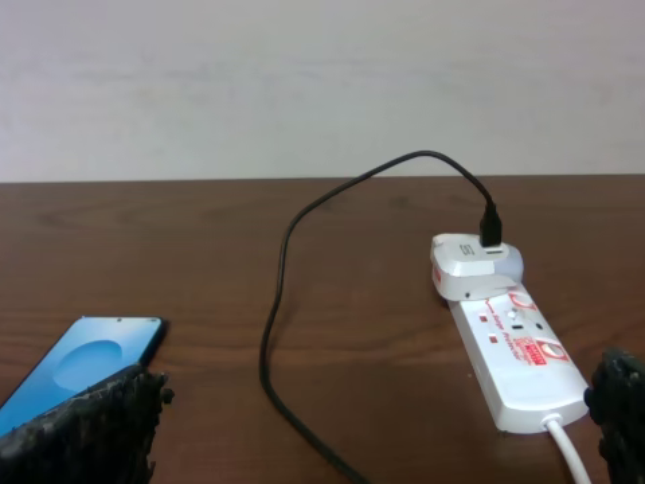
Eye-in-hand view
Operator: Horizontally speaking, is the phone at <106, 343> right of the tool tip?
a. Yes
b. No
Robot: b
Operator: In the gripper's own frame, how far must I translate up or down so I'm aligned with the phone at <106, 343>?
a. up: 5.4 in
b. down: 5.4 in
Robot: b
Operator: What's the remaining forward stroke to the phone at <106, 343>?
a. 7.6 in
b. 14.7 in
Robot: a
